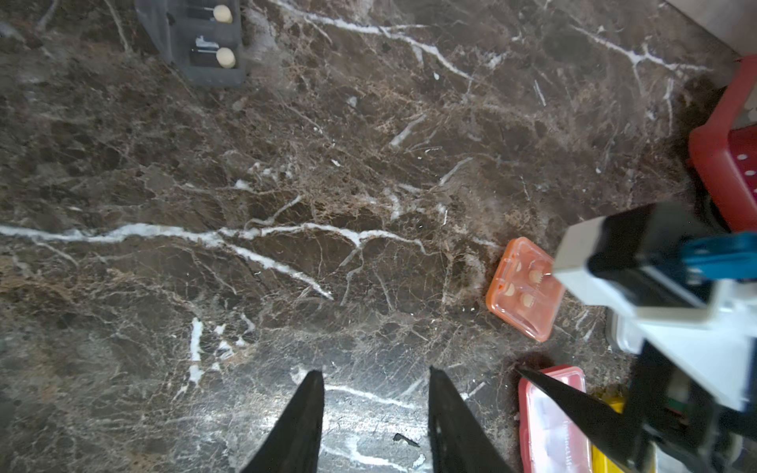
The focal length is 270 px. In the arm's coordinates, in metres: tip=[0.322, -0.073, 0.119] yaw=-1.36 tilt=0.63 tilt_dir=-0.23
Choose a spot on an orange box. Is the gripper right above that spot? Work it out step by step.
Orange box: pixel (524, 296)
Going straight down, the gripper lands at: (331, 321)
Gap right in the picture ~ 0.166 m
Gap up in the picture ~ 0.014 m
Picture right, in the arm's axes = (cos(yaw), sin(yaw)) = (cos(-1.36), sin(-1.36)) = (0.209, -0.978)
Picture up, in the arm's axes = (-sin(yaw), cos(yaw)) = (0.978, 0.209)
Move = gap right * picture right + gap up * picture up = 0.166 * (0.209, -0.978) + 0.014 * (0.978, 0.209) = (0.048, -0.159) m
New position = tip + move = (0.322, -0.073) + (0.048, -0.159) = (0.370, -0.232) m
Length of the move = sqrt(0.048**2 + (-0.159)**2) = 0.166 m
Lined up (within 0.02 m)? 0.166 >= 0.02, so no
